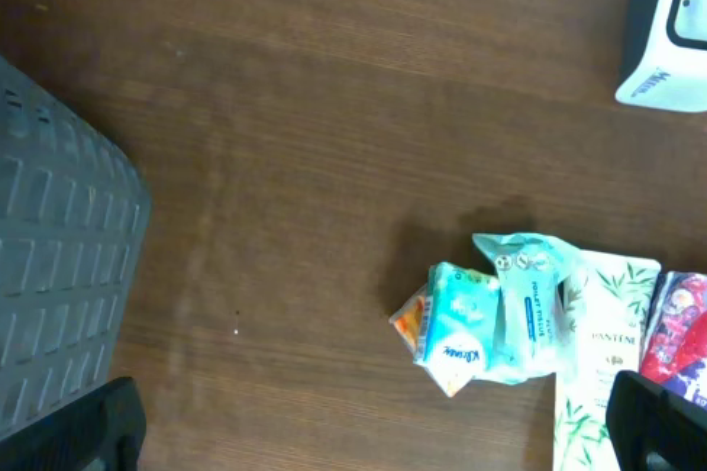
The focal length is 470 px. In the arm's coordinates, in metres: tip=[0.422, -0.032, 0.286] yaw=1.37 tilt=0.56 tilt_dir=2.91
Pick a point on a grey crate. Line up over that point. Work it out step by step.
Grey crate: pixel (32, 196)
Where the gripper would land: (368, 312)
Gap right in the image ≈ -0.165 m
Gap up in the image ≈ 0.063 m
Image right, in the arm's axes = (cos(yaw), sin(yaw)) = (cos(1.37), sin(1.37)) = (0.199, 0.980)
Image up, in the arm's axes = (-sin(yaw), cos(yaw)) = (-0.980, 0.199)
Move = gap right × image right + gap up × image up = -0.165 × (0.199, 0.980) + 0.063 × (-0.980, 0.199) = (-0.095, -0.149) m
Goal = tip + move = (0.422, -0.032) + (-0.095, -0.149) = (0.327, -0.181) m
Length of the move = √((-0.095)² + (-0.149)²) = 0.177 m
Lined up to begin with (within 0.02 m)? 0.177 ≥ 0.02, so no
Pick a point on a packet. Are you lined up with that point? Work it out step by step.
Packet: pixel (533, 257)
Where the gripper would land: (368, 312)
Gap right in the image ≈ 0.123 m
Gap up in the image ≈ 0.046 m
Image right, in the arm's axes = (cos(yaw), sin(yaw)) = (cos(1.37), sin(1.37)) = (0.199, 0.980)
Image up, in the arm's axes = (-sin(yaw), cos(yaw)) = (-0.980, 0.199)
Move = gap right × image right + gap up × image up = 0.123 × (0.199, 0.980) + 0.046 × (-0.980, 0.199) = (-0.021, 0.130) m
Goal = tip + move = (0.422, -0.032) + (-0.021, 0.130) = (0.401, 0.098) m
Length of the move = √((-0.021)² + 0.130²) = 0.132 m
Lined up (within 0.02 m)? 0.132 ≥ 0.02, so no
